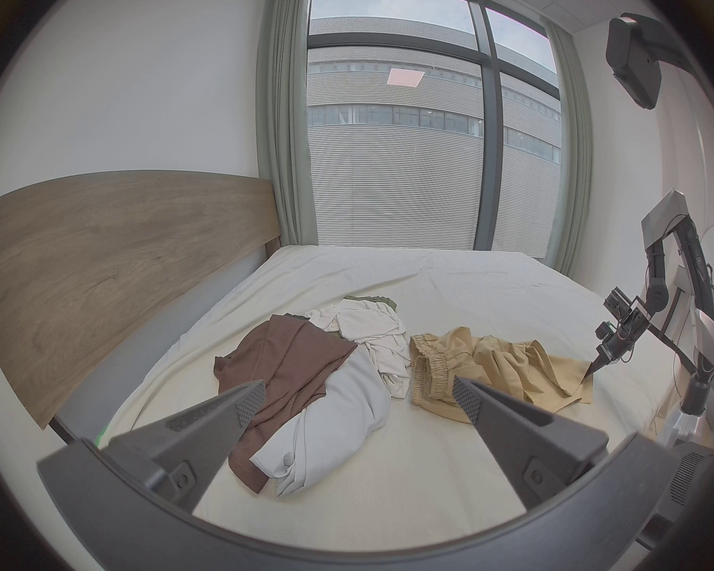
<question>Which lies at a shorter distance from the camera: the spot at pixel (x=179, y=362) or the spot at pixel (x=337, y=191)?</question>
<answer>spot at pixel (x=179, y=362)</answer>
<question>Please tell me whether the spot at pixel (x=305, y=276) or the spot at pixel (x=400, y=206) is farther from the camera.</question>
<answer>spot at pixel (x=400, y=206)</answer>
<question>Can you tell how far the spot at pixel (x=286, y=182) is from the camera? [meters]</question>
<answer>1.171</answer>
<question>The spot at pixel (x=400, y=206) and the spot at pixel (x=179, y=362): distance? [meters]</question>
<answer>1.535</answer>
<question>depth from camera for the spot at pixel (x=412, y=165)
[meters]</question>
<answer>1.315</answer>
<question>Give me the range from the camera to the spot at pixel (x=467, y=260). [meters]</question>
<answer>1.165</answer>
